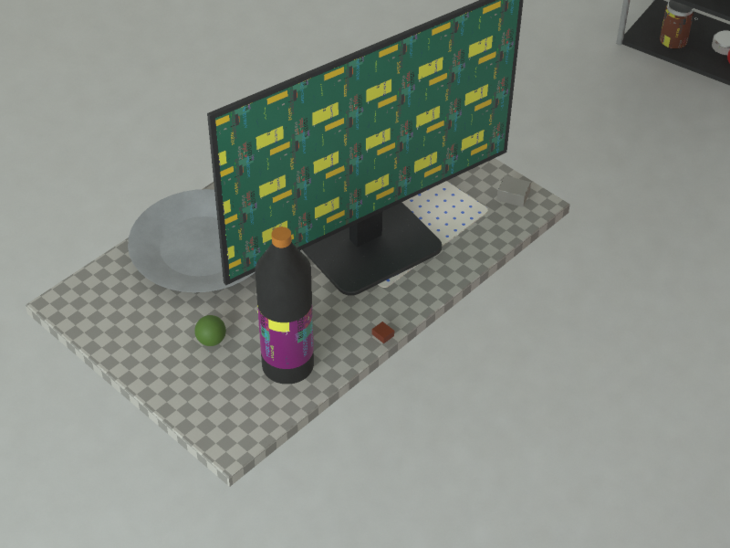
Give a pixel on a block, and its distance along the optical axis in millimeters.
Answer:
[514, 191], 2612 millimeters

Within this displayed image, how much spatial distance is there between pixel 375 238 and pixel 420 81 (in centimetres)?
34.4

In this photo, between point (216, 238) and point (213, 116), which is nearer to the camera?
point (213, 116)

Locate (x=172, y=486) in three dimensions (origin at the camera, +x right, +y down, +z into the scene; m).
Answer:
(-0.432, 0.477, 3.144)

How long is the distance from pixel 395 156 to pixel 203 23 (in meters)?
2.069

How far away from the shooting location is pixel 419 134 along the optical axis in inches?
95.05

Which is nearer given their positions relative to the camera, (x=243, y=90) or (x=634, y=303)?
(x=634, y=303)

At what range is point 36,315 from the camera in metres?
2.434

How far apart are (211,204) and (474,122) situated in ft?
1.693

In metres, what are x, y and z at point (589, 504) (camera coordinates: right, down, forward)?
(0.500, 0.514, 3.119)

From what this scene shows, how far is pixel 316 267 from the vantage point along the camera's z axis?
251.3 centimetres

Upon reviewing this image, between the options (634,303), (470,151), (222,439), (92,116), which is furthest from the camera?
(92,116)

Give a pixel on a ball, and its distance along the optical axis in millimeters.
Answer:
[210,331], 2346 millimeters

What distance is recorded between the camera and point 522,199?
260.9 cm

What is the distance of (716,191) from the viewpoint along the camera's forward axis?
3.821 m

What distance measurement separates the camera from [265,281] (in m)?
2.164

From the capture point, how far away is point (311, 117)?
2226 mm

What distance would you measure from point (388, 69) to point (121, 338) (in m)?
0.647

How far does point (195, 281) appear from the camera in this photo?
8.113 ft
